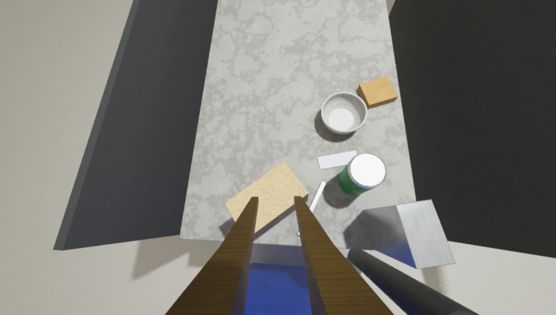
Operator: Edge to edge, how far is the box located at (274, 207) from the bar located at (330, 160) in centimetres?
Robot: About 7.1 centimeters
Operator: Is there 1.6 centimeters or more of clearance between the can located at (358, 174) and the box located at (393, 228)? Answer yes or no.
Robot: Yes
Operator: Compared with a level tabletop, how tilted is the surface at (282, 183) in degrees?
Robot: About 0°
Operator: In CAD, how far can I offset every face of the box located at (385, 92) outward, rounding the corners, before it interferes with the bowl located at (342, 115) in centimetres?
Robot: About 2.3 centimeters
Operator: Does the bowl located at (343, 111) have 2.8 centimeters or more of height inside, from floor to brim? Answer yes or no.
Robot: Yes
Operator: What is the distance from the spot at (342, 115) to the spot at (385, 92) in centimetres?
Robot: About 11.7 centimeters
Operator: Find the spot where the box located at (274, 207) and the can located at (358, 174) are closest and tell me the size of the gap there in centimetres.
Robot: About 8.1 centimeters
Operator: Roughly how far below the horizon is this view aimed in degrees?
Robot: About 72°
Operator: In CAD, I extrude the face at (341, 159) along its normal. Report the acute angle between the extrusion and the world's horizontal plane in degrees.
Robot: About 90°
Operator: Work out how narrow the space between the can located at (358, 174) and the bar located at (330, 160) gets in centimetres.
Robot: About 0.8 centimeters
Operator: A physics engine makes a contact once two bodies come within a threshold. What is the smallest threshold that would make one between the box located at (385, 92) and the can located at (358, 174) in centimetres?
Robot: About 15.9 centimeters
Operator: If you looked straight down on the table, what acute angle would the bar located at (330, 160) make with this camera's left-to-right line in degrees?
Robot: About 9°
